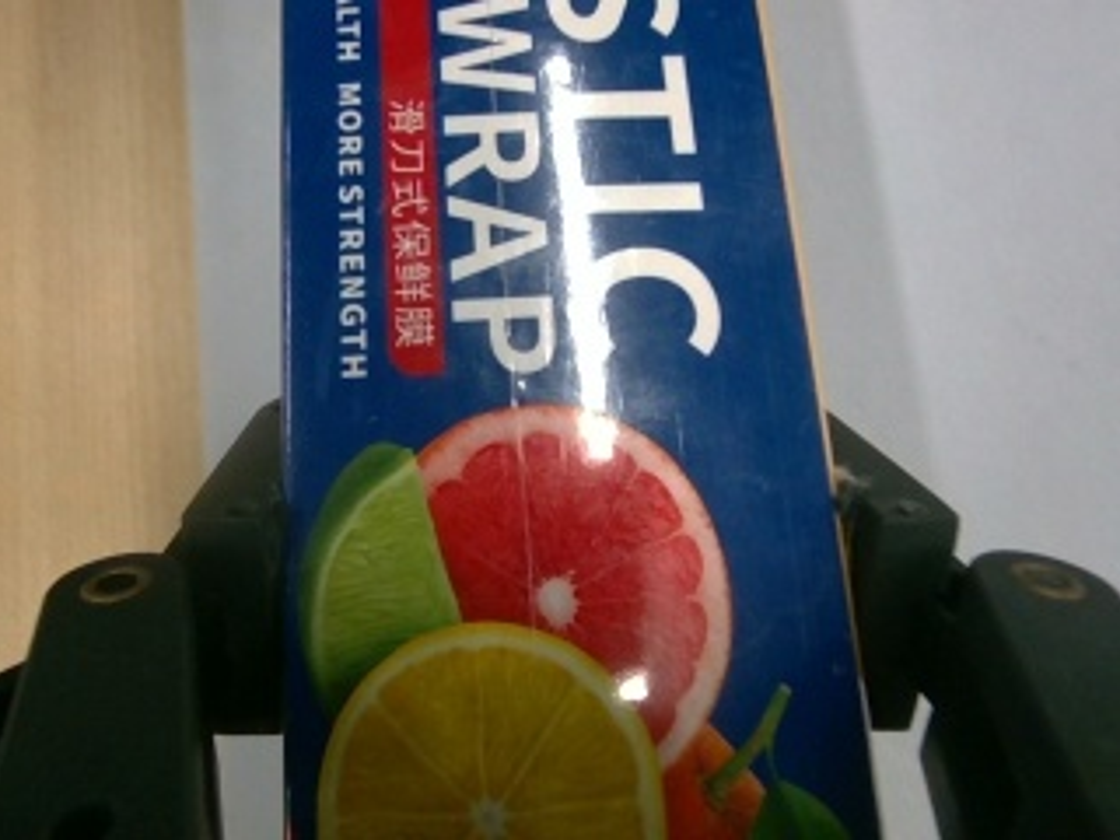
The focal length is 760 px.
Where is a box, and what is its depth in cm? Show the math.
Position in the image: (572, 673)
Opposite edges: (288, 421), (820, 416)
Span in the image = √((820 − 288)² + (421 − 416)²) = 532 px
Real span ≈ 4.6 cm
Depth = focal length × real span ÷ span in the image = 760 × 4.6 ÷ 532 = 6.6 cm
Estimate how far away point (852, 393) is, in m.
0.16
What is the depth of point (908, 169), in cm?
16.7
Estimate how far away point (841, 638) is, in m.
0.06
